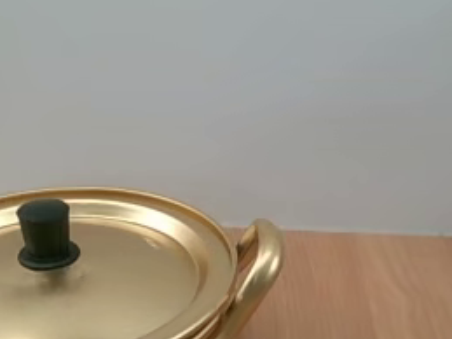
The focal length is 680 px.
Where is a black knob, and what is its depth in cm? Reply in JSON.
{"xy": [49, 249], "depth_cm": 29.4}
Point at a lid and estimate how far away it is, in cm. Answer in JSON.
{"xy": [53, 287], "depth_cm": 28.5}
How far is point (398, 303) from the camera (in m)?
0.417
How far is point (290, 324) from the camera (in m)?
0.395
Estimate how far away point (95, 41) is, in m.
0.443
